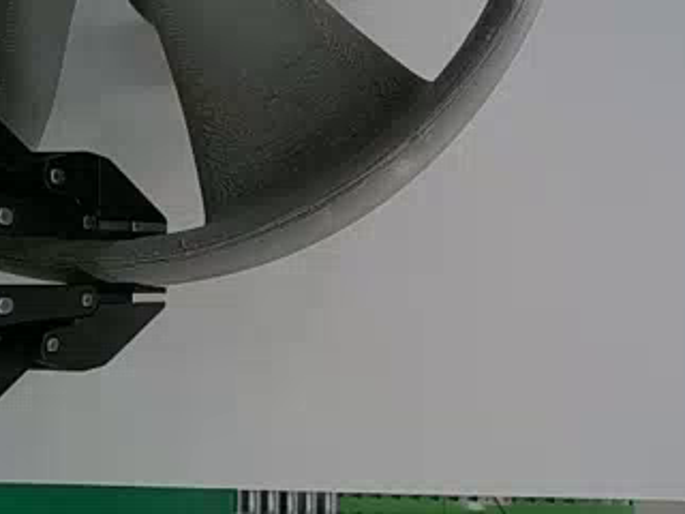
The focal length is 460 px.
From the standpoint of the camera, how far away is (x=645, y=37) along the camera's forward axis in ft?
0.915

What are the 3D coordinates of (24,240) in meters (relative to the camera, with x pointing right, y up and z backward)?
(-0.088, 0.004, -0.128)

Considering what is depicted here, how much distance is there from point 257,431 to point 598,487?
218 mm

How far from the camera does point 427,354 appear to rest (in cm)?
28.7

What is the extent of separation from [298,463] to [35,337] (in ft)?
0.718

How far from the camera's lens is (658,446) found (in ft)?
0.926

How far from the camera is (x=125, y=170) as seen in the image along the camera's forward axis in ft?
0.965

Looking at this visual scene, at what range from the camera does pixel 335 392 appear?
0.290m

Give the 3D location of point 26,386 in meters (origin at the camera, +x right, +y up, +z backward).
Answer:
(-0.203, -0.083, -0.297)

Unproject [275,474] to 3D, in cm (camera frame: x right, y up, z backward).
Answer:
(-4.3, -13.8, -29.2)

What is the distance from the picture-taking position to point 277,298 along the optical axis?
0.290 m

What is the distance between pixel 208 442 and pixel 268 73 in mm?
236

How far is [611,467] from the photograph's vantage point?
0.931ft

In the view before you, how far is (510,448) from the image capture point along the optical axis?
0.286 m

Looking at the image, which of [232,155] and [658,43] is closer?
[232,155]

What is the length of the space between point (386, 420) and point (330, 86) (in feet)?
0.700

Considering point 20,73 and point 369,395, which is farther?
point 369,395

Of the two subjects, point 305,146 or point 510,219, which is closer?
point 305,146

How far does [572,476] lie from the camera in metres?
0.285

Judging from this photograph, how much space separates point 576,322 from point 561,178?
0.294 ft

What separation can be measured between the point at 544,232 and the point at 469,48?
186 mm
